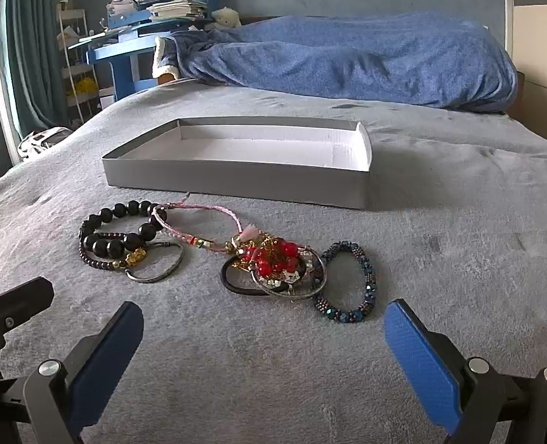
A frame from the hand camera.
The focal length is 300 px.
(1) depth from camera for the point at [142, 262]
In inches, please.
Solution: 8.0 inches.
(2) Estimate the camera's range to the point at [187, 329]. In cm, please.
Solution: Approximately 15.3 centimetres.
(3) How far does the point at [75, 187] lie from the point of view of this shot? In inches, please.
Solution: Around 13.0 inches.
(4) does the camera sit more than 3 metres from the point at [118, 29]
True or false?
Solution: false
